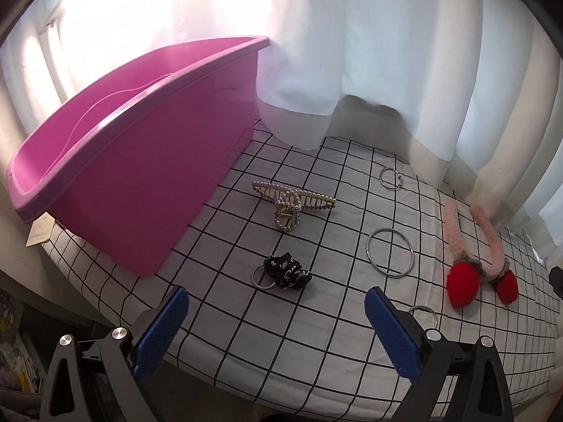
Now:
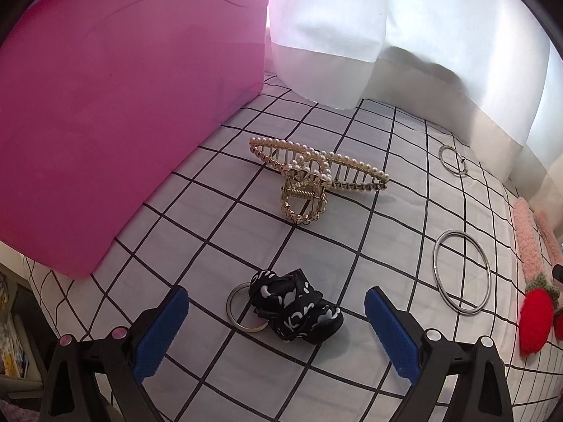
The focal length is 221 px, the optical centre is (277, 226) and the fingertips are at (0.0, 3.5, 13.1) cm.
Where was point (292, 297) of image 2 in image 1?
[286, 264]
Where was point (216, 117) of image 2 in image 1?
[225, 162]
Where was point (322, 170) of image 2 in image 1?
[295, 202]
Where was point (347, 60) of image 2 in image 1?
[313, 115]
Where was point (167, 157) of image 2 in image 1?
[201, 195]
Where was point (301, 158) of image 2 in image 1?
[284, 195]
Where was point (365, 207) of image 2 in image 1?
[322, 219]
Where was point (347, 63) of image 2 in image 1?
[312, 118]
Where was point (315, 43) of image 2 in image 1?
[290, 104]
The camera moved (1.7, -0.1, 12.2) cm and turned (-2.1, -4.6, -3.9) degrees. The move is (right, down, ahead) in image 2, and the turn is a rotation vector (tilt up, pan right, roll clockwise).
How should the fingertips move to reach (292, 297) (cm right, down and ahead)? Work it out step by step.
In image 1: (286, 264)
Lens distortion: small
Corrected for the turn = (286, 264) rotated by (2.1, 4.6, 3.9) degrees = (301, 257)
Shift in y = 257 - 297 = -40 px
Pixels from centre = 257 - 226 = 31 px
Depth = (focal length · move down - pixels from centre · move ahead) / shift = (221 · (-0.1) - 31 · 12.2) / (-40) = (-22.1 - 378.2) / (-40) = -400.3 / (-40) = 10.0 cm
Right of the camera = (x - centre x) · depth / focal length = (292 - 277) · 10.0 / 221 = 0.7 cm
Down from the camera = (y - centre y) · depth / focal length = (297 - 226) · 10.0 / 221 = 3.2 cm
From the fingertips = (right, down, depth) - fingertips = (0.7, 3.2, 10.0) - (0.0, 3.5, 13.1) = (0.7, -0.3, -3.1) cm
Between the fingers? maybe
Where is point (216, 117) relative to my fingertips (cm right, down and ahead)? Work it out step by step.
In image 1: (225, 162)
Lens distortion: too large to triangulate
Estimated depth ≈ 19.2 cm
Right of the camera ≈ -6.0 cm
Down from the camera ≈ -10.8 cm
From the fingertips = (right, down, depth) - fingertips = (-6.0, -10.8, 19.2) - (0.0, 3.5, 13.1) = (-6.0, -14.3, 6.1) cm
Between the fingers? no
